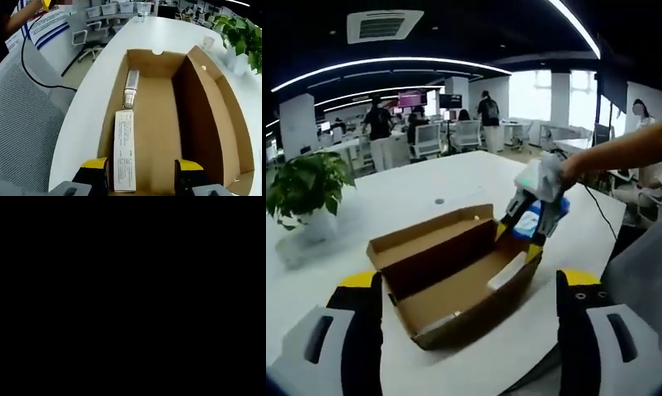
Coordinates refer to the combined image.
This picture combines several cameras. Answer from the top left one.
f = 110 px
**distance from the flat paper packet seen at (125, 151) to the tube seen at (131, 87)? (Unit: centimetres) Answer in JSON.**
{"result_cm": 15.3}

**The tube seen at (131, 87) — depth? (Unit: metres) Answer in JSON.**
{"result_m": 0.252}

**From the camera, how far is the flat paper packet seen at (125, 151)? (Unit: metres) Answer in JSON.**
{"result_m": 0.131}

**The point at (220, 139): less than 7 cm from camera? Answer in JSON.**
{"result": false}

